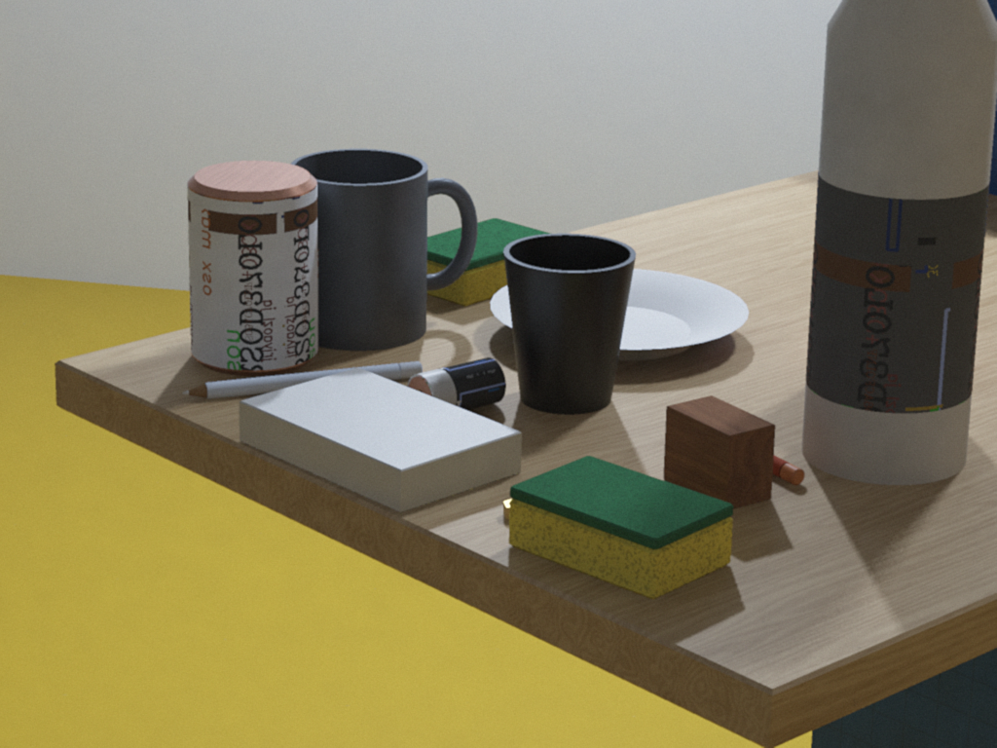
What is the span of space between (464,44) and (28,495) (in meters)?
1.018

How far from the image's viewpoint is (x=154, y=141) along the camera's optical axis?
4.147 metres

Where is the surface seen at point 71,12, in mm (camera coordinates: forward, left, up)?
(4106, 651, 551)

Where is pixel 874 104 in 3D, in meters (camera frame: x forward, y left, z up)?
(1.346, -0.188, 0.134)

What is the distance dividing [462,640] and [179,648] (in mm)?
318

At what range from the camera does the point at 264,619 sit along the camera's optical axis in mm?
3082

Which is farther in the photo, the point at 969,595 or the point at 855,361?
the point at 855,361

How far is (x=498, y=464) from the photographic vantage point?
4.593 ft

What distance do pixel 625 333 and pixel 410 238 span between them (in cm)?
14.4

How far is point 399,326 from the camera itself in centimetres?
159.7

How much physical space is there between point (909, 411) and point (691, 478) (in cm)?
11.9

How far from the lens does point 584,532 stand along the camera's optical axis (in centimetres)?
128.4

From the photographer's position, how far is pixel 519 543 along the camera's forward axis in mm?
1316

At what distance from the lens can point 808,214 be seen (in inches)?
74.01

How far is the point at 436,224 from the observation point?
409.3cm

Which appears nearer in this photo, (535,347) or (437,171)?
(535,347)
